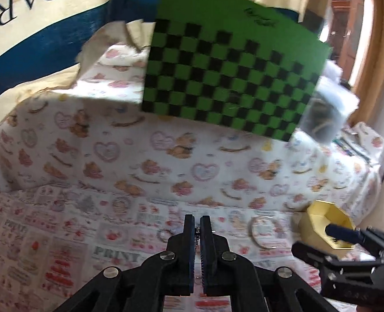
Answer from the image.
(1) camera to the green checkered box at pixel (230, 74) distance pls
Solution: about 0.148 m
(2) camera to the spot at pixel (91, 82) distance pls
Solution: about 0.220 m
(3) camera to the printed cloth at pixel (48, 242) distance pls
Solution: about 0.151 m
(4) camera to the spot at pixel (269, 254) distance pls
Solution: about 0.213 m
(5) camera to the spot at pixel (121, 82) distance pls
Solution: about 0.237 m
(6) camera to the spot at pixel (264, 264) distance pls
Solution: about 0.197 m
